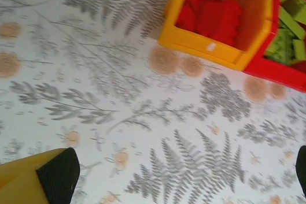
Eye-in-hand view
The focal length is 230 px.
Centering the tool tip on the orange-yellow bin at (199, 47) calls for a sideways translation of 1.8 centimetres right.
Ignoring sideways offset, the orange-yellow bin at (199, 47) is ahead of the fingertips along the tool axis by 19.6 centimetres.
